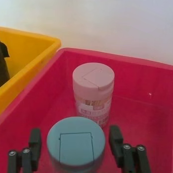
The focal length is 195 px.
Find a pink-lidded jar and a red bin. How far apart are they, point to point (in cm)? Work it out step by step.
Pink-lidded jar: pixel (93, 93), depth ≈ 21.8 cm
Red bin: pixel (157, 116), depth ≈ 27.7 cm
Gap across the image ≈ 10.6 cm
Depth gap = 27.7 - 21.8 = 5.9 cm
Total distance = √(gap across the image² + depth gap²) = √(10.6² + 5.9²) = 12.1 cm
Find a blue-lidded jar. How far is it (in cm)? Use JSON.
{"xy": [73, 147], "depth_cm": 15.6}
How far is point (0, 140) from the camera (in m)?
0.203
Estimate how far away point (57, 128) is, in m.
0.171
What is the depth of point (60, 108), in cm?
30.2
